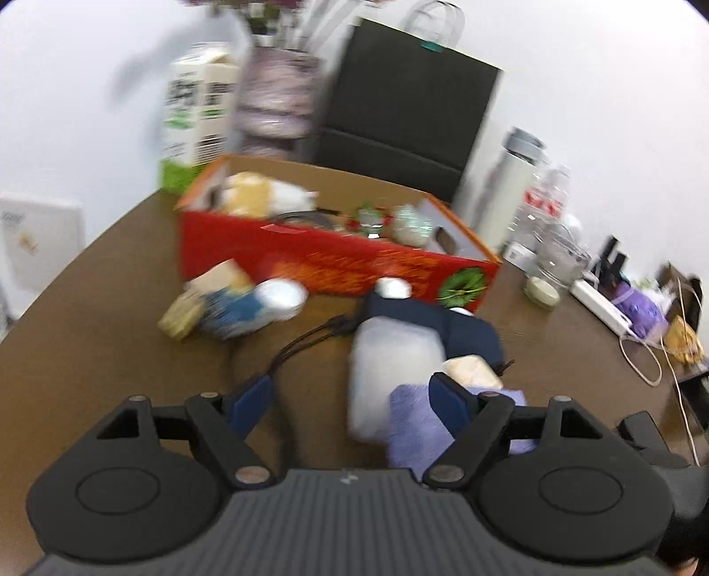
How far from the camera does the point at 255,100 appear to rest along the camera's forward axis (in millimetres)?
427

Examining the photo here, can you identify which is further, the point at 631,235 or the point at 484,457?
the point at 631,235

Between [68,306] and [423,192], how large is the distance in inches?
19.80

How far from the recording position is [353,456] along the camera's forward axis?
19.2 centimetres

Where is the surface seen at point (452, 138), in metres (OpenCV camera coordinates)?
(0.166, -0.260, 0.483)

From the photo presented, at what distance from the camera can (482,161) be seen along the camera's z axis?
616 mm

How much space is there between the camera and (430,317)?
0.285 meters

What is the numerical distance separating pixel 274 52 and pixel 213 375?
0.450 m

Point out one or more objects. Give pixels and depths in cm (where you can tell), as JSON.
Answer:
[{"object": "dark blue pouch", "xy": [465, 336], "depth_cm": 28.0}, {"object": "purple cloth pouch", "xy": [421, 430]}, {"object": "white lid", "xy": [283, 294], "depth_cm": 28.0}, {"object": "black USB cable", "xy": [283, 359]}, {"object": "frosted plastic case", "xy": [390, 359], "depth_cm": 21.3}, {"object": "red cardboard box", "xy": [336, 262], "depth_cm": 29.7}]

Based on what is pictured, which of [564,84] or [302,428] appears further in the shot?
[564,84]

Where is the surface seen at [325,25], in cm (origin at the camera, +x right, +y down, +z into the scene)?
(-4.8, -48.5, 44.6)

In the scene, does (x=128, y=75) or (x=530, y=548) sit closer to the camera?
(x=530, y=548)

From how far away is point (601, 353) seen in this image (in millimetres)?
406

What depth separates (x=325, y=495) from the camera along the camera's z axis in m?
0.053

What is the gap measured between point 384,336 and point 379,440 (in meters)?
0.072

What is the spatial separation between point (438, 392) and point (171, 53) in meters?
0.725

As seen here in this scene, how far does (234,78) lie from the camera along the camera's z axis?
0.383 m

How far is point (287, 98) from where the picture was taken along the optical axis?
433mm
